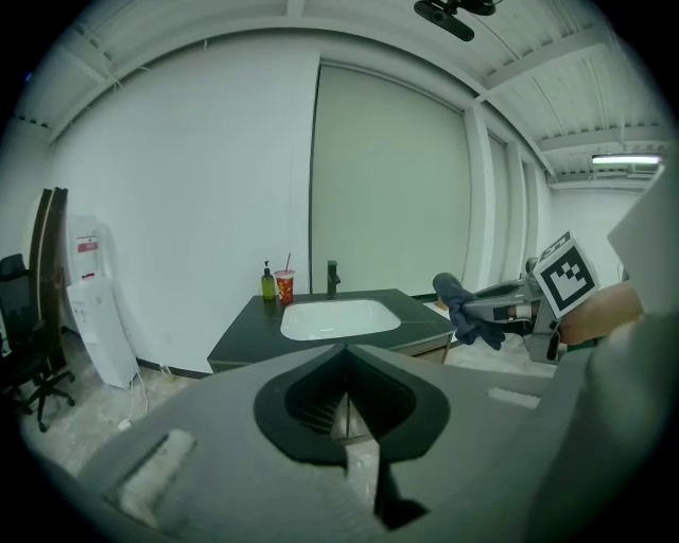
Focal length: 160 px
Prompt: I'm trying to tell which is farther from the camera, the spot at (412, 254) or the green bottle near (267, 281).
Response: the spot at (412, 254)

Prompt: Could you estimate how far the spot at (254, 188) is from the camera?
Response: 0.722 m

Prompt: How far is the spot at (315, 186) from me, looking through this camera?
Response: 1.004 m

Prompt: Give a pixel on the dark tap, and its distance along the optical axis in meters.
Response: (332, 279), 0.742 m

